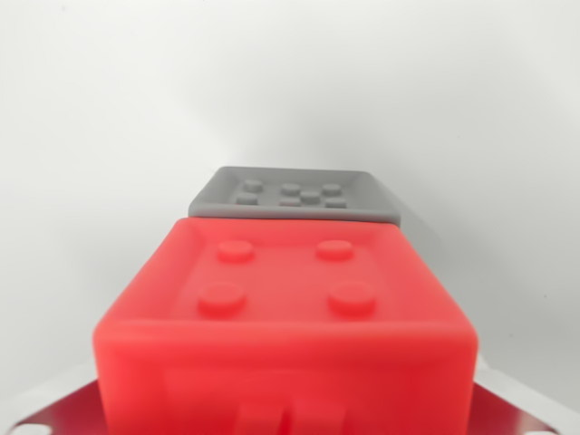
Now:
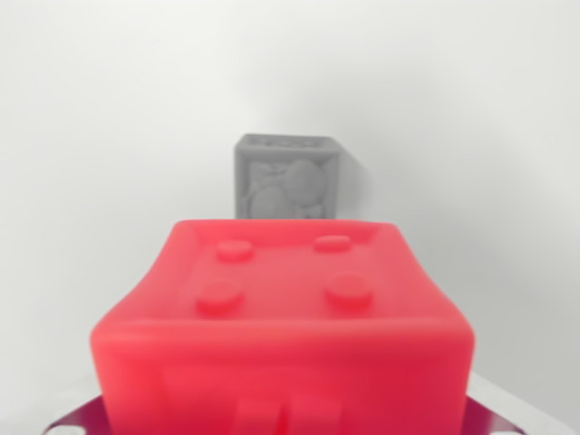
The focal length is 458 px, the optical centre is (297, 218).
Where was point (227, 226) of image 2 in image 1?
moved
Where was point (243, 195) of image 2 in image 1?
hidden
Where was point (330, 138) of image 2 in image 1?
[366, 174]
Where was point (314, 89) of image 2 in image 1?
[339, 90]
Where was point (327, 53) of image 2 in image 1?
[365, 26]
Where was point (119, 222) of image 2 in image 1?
[14, 309]
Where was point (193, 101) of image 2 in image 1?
[130, 110]
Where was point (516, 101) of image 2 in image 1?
out of view
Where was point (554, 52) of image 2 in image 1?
out of view
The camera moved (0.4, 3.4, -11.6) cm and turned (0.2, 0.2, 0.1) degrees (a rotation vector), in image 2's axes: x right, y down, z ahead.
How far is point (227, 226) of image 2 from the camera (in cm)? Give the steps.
Match in image 1: it moved, so can't triangulate
Depth ≈ 10.1 cm
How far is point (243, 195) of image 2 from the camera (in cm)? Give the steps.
Match in image 1: hidden, so can't triangulate
Depth ≈ 23.8 cm
